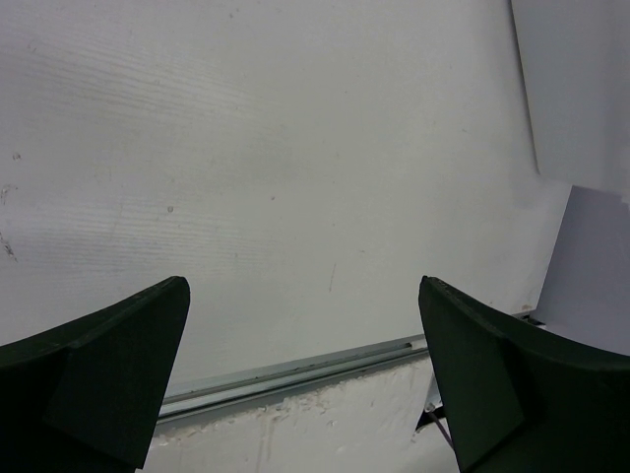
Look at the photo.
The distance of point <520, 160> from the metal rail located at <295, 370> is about 451mm.
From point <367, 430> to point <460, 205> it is 314mm.
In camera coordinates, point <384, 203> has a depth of 411mm.
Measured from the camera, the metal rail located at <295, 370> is 393mm away.
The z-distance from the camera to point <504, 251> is 614mm.
